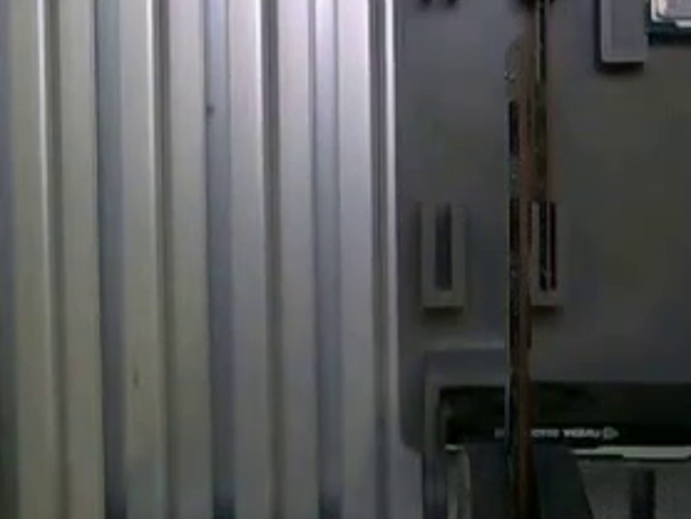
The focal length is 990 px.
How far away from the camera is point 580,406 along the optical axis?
0.999 ft

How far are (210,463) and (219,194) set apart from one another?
0.327ft

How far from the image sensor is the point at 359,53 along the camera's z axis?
0.356 m

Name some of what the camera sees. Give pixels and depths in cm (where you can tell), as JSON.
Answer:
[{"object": "ram", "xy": [520, 264]}, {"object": "grey tray", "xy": [645, 212], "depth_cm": 34.9}]

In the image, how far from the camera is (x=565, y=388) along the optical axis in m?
0.329

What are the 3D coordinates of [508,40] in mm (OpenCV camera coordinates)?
(59, -79, 345)

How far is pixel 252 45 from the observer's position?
0.358 m

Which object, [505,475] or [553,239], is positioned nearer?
[505,475]

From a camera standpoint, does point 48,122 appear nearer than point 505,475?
No

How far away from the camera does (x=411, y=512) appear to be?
1.234 ft

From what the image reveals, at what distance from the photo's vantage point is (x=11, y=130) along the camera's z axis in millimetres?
369

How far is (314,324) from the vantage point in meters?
0.369

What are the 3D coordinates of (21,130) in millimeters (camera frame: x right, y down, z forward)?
(-117, -48, 368)

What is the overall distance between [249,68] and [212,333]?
99 millimetres

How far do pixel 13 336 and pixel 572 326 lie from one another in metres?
0.205

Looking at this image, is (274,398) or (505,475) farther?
(274,398)

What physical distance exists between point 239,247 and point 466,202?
3.33 inches

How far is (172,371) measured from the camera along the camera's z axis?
1.232 feet
